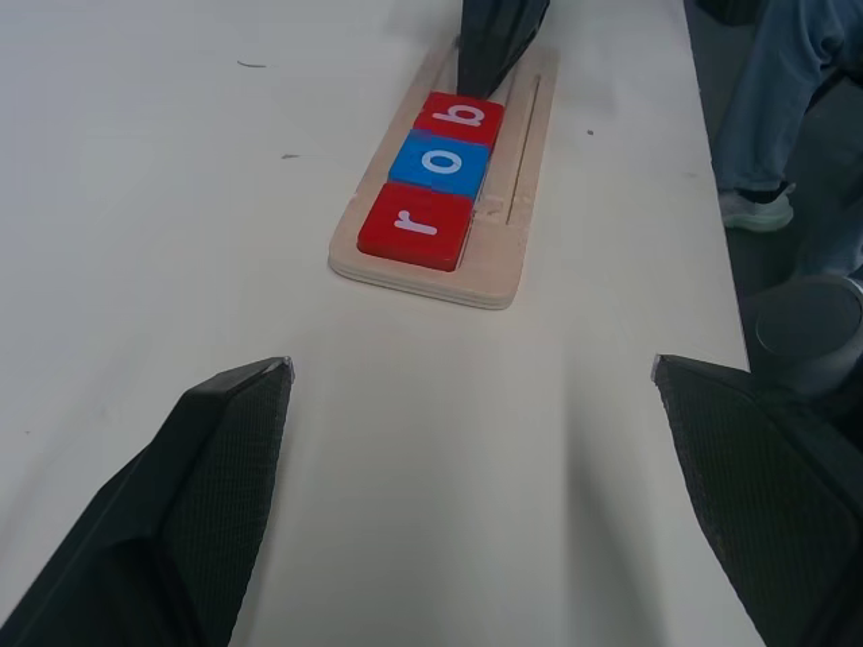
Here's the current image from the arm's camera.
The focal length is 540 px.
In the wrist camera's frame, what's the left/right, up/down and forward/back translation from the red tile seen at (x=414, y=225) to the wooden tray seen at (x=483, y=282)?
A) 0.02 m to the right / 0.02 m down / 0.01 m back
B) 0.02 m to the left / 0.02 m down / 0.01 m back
A)
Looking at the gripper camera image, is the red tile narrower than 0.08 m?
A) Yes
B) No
A)
